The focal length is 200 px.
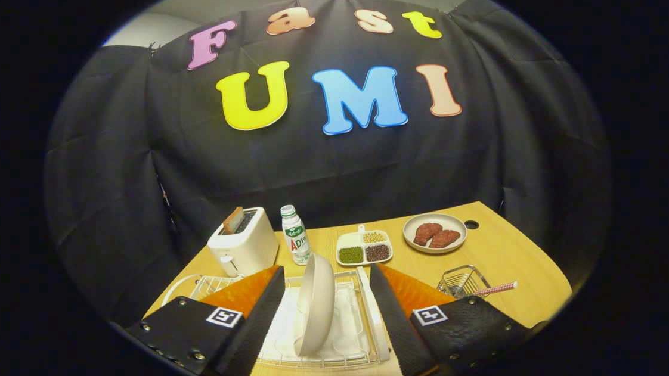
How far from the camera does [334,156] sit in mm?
759

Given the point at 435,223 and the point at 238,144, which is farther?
the point at 238,144

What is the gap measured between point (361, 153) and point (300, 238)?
46.8 cm

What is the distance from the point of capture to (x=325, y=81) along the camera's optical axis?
0.677m

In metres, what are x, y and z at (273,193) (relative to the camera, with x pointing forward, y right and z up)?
(0.768, -0.246, -0.025)

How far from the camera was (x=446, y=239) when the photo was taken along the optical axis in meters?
0.458

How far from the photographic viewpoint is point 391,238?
555 millimetres

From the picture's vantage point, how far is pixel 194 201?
28.28 inches

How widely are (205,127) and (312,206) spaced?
606 millimetres

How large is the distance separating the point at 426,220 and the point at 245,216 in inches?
22.10

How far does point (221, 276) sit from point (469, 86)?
1.374m

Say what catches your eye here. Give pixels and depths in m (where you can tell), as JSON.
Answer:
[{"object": "small bottle", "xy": [295, 235], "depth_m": 0.459}, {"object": "plate", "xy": [315, 305]}, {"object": "worktop", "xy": [510, 254]}, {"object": "toaster", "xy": [244, 242], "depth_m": 0.392}, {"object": "spoon", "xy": [495, 289]}, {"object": "small wire basket", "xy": [462, 279]}]

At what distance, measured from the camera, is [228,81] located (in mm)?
615

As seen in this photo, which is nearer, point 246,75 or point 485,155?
point 246,75

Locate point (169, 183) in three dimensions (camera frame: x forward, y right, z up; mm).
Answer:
(674, -770, 27)

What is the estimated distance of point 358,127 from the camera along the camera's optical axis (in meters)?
0.740

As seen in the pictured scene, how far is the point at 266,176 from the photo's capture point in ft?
2.449

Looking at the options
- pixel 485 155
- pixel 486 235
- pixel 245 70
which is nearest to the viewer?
pixel 486 235
